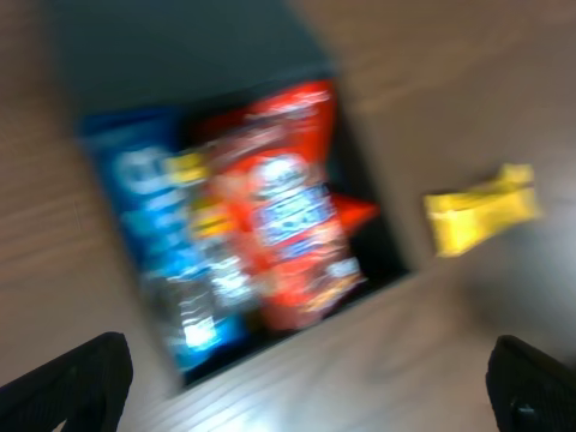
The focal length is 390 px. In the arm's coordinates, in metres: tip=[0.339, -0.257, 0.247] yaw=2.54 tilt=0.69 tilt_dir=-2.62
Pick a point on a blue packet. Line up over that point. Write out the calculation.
Blue packet: at (126, 137)
Where the gripper would land: (215, 305)
Gap right in the image ~ -0.062 m
Gap up in the image ~ 0.106 m
Image right, in the arm's axes = (cos(yaw), sin(yaw)) = (cos(2.54), sin(2.54)) = (-0.824, 0.566)
Image up, in the arm's axes = (-sin(yaw), cos(yaw)) = (-0.566, -0.824)
Move = gap right * image right + gap up * image up = -0.062 * (-0.824, 0.566) + 0.106 * (-0.566, -0.824) = (-0.009, -0.122) m
Goal = tip + move = (0.339, -0.257) + (-0.009, -0.122) = (0.330, -0.379) m
Distance to move = sqrt((-0.009)**2 + (-0.122)**2) = 0.122 m
Lined up already (within 0.02 m)? 0.122 >= 0.02, so no
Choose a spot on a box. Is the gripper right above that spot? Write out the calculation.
Box: at (201, 55)
Where the gripper would land: (215, 305)
Gap right in the image ~ -0.019 m
Gap up in the image ~ 0.181 m
Image right, in the arm's axes = (cos(yaw), sin(yaw)) = (cos(2.54), sin(2.54)) = (-0.824, 0.566)
Image up, in the arm's axes = (-sin(yaw), cos(yaw)) = (-0.566, -0.824)
Move = gap right * image right + gap up * image up = -0.019 * (-0.824, 0.566) + 0.181 * (-0.566, -0.824) = (-0.087, -0.160) m
Goal = tip + move = (0.339, -0.257) + (-0.087, -0.160) = (0.252, -0.417) m
Distance to move = sqrt((-0.087)**2 + (-0.160)**2) = 0.182 m
Lined up (within 0.02 m)? 0.182 >= 0.02, so no
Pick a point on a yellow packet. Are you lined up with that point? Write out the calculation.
Yellow packet: at (469, 215)
Where the gripper would land: (215, 305)
Gap right in the image ~ 0.259 m
Gap up in the image ~ 0.084 m
Image right, in the arm's axes = (cos(yaw), sin(yaw)) = (cos(2.54), sin(2.54)) = (-0.824, 0.566)
Image up, in the arm's axes = (-sin(yaw), cos(yaw)) = (-0.566, -0.824)
Move = gap right * image right + gap up * image up = 0.259 * (-0.824, 0.566) + 0.084 * (-0.566, -0.824) = (-0.261, 0.077) m
Goal = tip + move = (0.339, -0.257) + (-0.261, 0.077) = (0.078, -0.180) m
Distance to move = sqrt((-0.261)**2 + 0.077**2) = 0.272 m
Lined up (within 0.02 m)? 0.272 >= 0.02, so no
